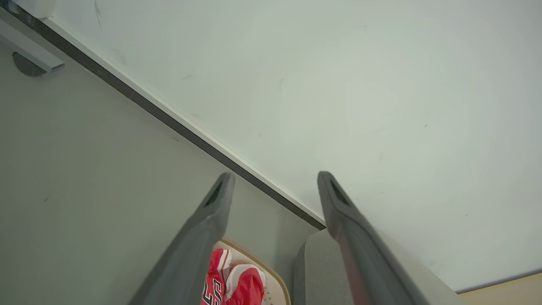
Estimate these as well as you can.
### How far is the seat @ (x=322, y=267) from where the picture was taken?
589 mm

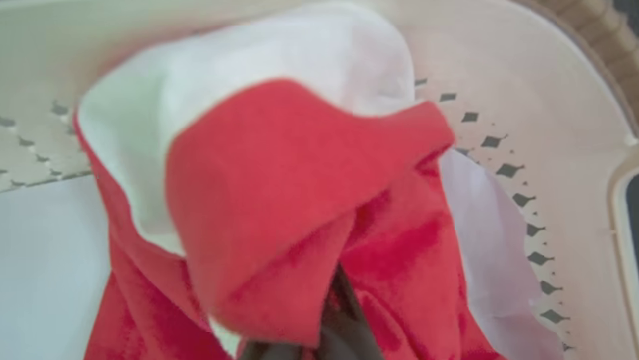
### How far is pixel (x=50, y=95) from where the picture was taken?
98 mm

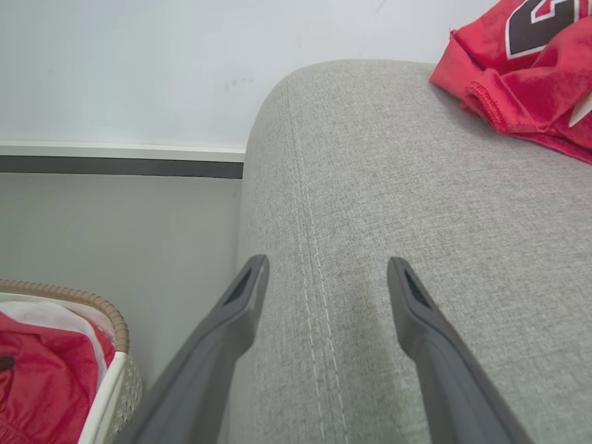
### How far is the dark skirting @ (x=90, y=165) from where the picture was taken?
628 mm

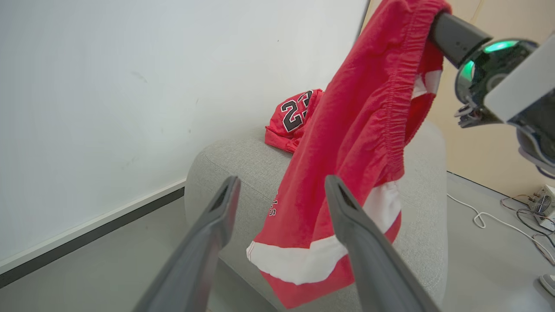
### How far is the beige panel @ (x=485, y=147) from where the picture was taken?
1189 mm

